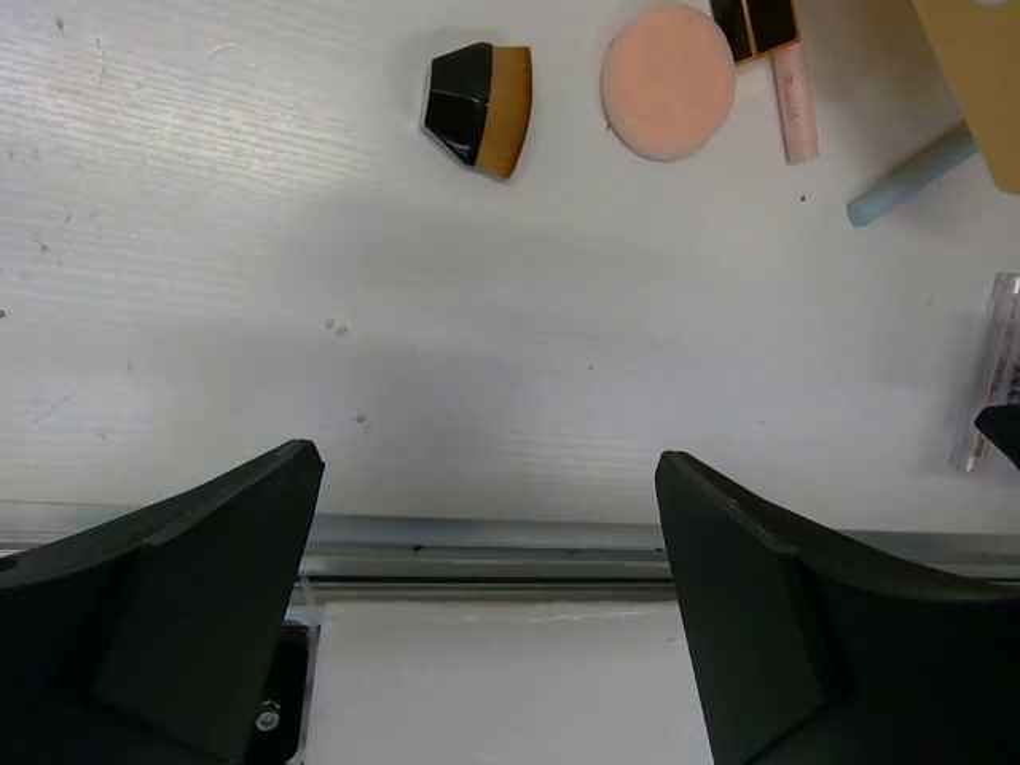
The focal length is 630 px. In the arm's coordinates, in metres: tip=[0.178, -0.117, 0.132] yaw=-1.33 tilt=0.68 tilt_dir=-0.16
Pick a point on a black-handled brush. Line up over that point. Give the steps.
Black-handled brush: at (480, 109)
Going straight down, the gripper lands at: (408, 354)
Error right in the picture: about 0.026 m
Error up in the picture: about 0.093 m
Picture right, in the arm's axes = (cos(yaw), sin(yaw)) = (cos(-1.33), sin(-1.33)) = (0.238, -0.971)
Picture up, in the arm's axes = (-sin(yaw), cos(yaw)) = (0.971, 0.238)
Move = error right * picture right + error up * picture up = 0.026 * (0.238, -0.971) + 0.093 * (0.971, 0.238) = (0.096, -0.003) m
Goal = tip + move = (0.178, -0.117) + (0.096, -0.003) = (0.274, -0.120) m
Distance to move = sqrt(0.096^2 + (-0.003)^2) = 0.096 m
Already lined up (within 0.02 m)? 0.096 >= 0.02, so no
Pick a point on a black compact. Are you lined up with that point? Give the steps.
Black compact: at (753, 24)
Going straight down, the gripper lands at: (408, 354)
Error right in the picture: about 0.137 m
Error up in the picture: about 0.131 m
Picture right, in the arm's axes = (cos(yaw), sin(yaw)) = (cos(-1.33), sin(-1.33)) = (0.238, -0.971)
Picture up, in the arm's axes = (-sin(yaw), cos(yaw)) = (0.971, 0.238)
Move = error right * picture right + error up * picture up = 0.137 * (0.238, -0.971) + 0.131 * (0.971, 0.238) = (0.160, -0.102) m
Goal = tip + move = (0.178, -0.117) + (0.160, -0.102) = (0.338, -0.219) m
Distance to move = sqrt(0.160^2 + (-0.102)^2) = 0.190 m
Lined up (within 0.02 m)? 0.190 >= 0.02, so no
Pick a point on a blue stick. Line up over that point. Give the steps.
Blue stick: at (909, 177)
Going straight down, the gripper lands at: (408, 354)
Error right in the picture: about 0.242 m
Error up in the picture: about 0.076 m
Picture right, in the arm's axes = (cos(yaw), sin(yaw)) = (cos(-1.33), sin(-1.33)) = (0.238, -0.971)
Picture up, in the arm's axes = (-sin(yaw), cos(yaw)) = (0.971, 0.238)
Move = error right * picture right + error up * picture up = 0.242 * (0.238, -0.971) + 0.076 * (0.971, 0.238) = (0.131, -0.217) m
Goal = tip + move = (0.178, -0.117) + (0.131, -0.217) = (0.309, -0.334) m
Distance to move = sqrt(0.131^2 + (-0.217)^2) = 0.253 m
Already lined up (within 0.02 m)? 0.253 >= 0.02, so no
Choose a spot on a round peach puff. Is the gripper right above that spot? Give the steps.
Round peach puff: at (668, 82)
Going straight down, the gripper lands at: (408, 354)
Error right in the picture: about 0.108 m
Error up in the picture: about 0.110 m
Picture right, in the arm's axes = (cos(yaw), sin(yaw)) = (cos(-1.33), sin(-1.33)) = (0.238, -0.971)
Picture up, in the arm's axes = (-sin(yaw), cos(yaw)) = (0.971, 0.238)
Move = error right * picture right + error up * picture up = 0.108 * (0.238, -0.971) + 0.110 * (0.971, 0.238) = (0.133, -0.079) m
Goal = tip + move = (0.178, -0.117) + (0.133, -0.079) = (0.311, -0.196) m
Distance to move = sqrt(0.133^2 + (-0.079)^2) = 0.155 m
Lined up (within 0.02 m)? 0.155 >= 0.02, so no
